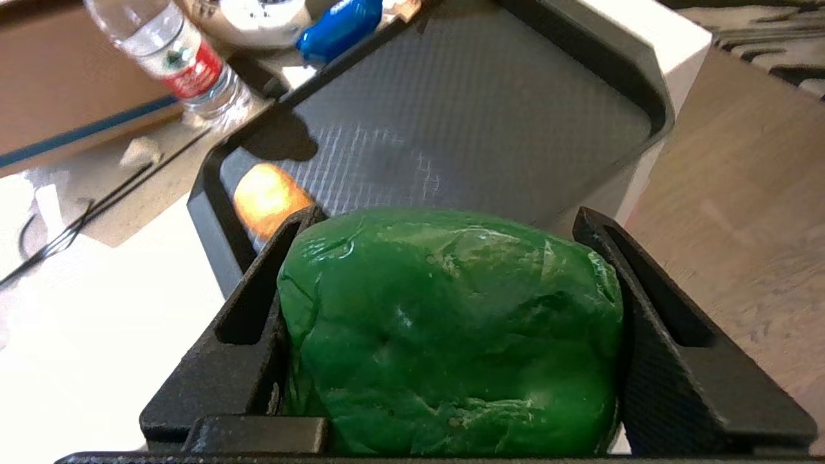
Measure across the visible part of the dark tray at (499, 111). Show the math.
True size ≈ 46.3 cm
Edge pixels: (199, 174), (662, 78)
Size in the image = √((662 − 199)² + (174 − 78)²) = 473 px
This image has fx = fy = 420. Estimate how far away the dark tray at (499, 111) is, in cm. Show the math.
Depth = focal length × true size / size in the image = 420 × 46.3 / 473 = 41.1 cm
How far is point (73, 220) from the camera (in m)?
0.493
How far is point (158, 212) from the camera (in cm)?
46.5
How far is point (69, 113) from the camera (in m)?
0.438
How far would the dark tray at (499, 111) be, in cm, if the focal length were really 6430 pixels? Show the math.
Depth = focal length × true size / size in the image = 6430 × 46.3 / 473 = 629.4 cm
